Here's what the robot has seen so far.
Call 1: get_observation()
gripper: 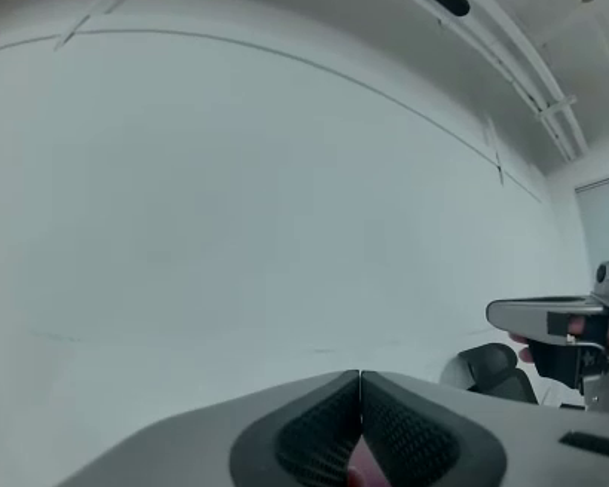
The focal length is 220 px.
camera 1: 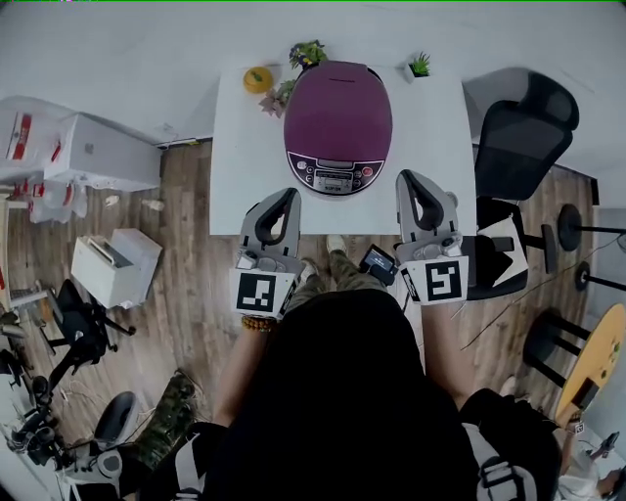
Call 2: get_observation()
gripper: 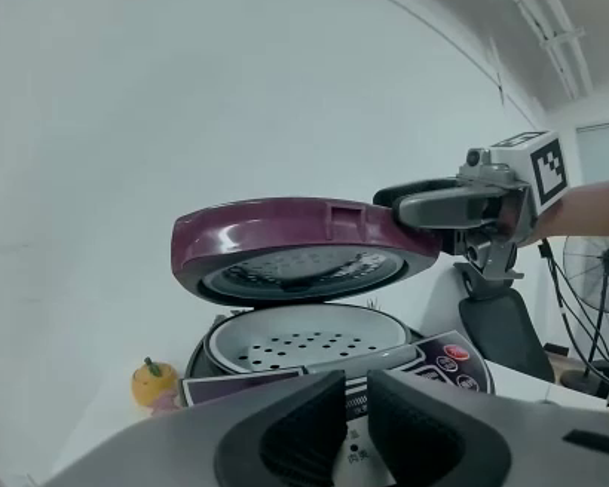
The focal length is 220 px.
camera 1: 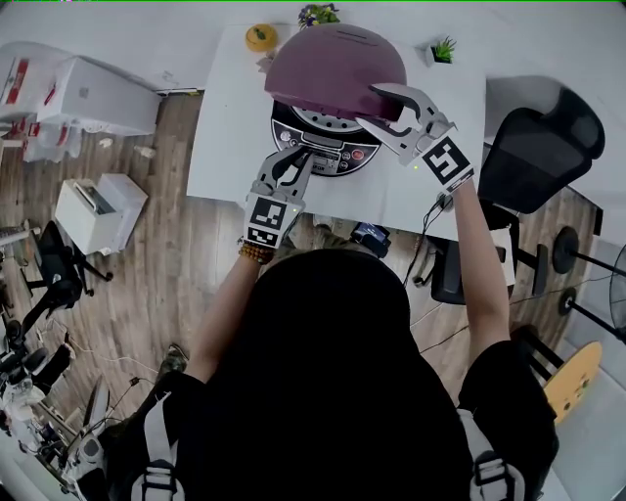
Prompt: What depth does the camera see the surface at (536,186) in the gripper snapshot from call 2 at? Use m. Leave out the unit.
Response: 0.129

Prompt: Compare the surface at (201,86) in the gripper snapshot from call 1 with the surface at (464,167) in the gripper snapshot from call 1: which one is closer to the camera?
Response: surface at (201,86) in the gripper snapshot from call 1

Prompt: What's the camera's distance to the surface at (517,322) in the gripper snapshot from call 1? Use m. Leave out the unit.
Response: 0.123

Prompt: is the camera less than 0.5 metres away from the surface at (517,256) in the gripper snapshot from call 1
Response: no

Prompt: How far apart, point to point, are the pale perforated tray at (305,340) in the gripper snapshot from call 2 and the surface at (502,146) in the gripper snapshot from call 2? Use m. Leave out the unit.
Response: 0.353

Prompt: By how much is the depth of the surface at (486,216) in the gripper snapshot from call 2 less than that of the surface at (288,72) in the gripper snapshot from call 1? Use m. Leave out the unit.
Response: 0.625

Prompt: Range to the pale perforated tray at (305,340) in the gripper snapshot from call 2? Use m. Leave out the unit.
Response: 0.318

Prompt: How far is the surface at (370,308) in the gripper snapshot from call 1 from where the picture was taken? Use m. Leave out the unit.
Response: 0.672

